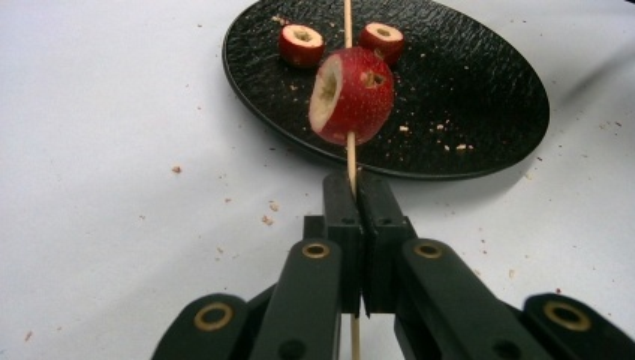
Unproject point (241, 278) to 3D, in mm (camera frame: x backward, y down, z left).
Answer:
(-135, 41, 31)

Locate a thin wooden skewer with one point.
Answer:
(351, 156)

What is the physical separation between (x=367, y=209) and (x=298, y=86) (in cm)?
13.4

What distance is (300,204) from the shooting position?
0.160 m

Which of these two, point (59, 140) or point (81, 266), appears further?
point (59, 140)

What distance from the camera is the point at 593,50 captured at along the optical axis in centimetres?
30.5

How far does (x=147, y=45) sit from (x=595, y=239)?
0.298 metres

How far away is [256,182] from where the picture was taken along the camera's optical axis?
165mm

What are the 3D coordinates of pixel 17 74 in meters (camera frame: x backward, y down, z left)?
(-0.194, -0.064, 0.181)

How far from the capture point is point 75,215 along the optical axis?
0.470ft

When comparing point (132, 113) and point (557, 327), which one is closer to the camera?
point (557, 327)

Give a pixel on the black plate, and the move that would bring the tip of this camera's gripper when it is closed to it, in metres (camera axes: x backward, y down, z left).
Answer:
[481, 90], offset (-0.105, -0.068, -0.101)

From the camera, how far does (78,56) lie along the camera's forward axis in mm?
211

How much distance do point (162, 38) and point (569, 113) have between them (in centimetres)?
30.3

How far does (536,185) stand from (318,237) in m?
0.169

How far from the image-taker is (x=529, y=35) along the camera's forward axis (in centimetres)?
31.0

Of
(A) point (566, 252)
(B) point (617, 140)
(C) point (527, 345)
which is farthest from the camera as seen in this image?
(B) point (617, 140)

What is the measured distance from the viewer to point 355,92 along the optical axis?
8.2 cm

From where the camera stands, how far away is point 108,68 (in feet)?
0.681
